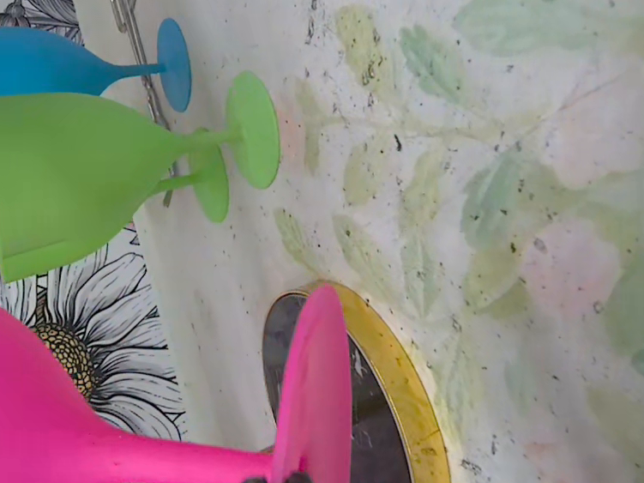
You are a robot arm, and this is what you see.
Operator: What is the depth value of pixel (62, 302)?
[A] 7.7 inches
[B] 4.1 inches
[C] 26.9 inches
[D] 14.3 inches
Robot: [C] 26.9 inches
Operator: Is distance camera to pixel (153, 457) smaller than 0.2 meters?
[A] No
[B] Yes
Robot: [B] Yes
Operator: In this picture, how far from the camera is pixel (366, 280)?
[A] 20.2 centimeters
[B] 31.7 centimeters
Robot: [B] 31.7 centimeters
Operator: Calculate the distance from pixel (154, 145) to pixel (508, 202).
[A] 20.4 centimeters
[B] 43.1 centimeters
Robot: [A] 20.4 centimeters
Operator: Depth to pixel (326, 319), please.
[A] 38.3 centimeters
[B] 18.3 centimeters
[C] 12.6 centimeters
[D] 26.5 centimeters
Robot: [C] 12.6 centimeters
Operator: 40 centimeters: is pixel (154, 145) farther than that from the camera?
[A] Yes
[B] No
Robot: [B] No
